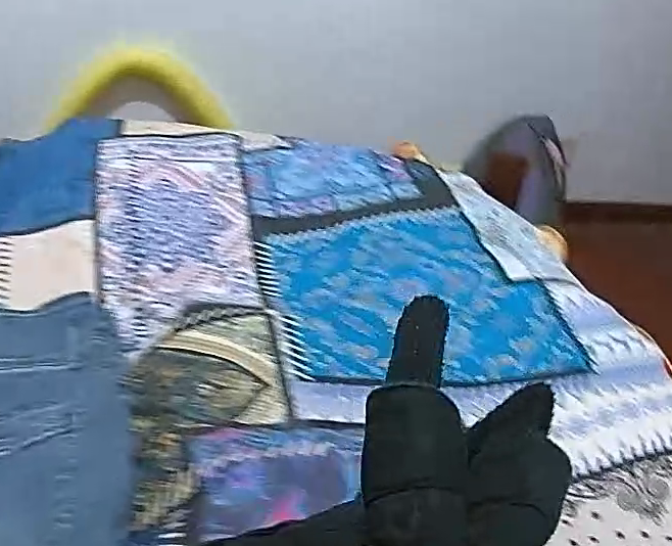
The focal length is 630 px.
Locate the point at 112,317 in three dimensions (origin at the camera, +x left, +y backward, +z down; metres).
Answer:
(0.210, -0.566, 0.033)

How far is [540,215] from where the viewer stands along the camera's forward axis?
1.53m

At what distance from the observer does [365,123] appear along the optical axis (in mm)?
1653

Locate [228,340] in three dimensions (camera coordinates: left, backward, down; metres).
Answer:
(0.081, -0.469, 0.049)

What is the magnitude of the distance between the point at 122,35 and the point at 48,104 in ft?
0.77

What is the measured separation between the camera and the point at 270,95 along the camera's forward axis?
1536mm

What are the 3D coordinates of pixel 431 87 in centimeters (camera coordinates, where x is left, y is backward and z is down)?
(-23.9, -164.1, -50.8)

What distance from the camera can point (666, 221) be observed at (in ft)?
6.98

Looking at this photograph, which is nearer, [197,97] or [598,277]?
[197,97]

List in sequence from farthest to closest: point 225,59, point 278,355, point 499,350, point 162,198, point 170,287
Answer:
point 225,59 → point 162,198 → point 170,287 → point 499,350 → point 278,355

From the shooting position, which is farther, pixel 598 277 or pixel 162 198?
pixel 598 277

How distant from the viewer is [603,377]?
1.632 ft

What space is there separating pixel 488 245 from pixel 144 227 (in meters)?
0.36

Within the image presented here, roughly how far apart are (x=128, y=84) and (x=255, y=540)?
1.34 m

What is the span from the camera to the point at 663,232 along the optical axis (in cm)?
206.0

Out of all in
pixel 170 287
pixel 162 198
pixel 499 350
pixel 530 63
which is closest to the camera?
pixel 499 350

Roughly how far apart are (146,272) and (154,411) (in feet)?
0.70

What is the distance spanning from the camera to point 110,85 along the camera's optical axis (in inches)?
54.61

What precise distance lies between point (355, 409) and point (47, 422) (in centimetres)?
23.8

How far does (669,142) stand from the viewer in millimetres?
1942

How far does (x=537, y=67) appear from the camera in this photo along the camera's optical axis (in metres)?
1.68

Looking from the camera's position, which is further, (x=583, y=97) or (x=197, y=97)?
(x=583, y=97)

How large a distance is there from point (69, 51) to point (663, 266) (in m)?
1.80
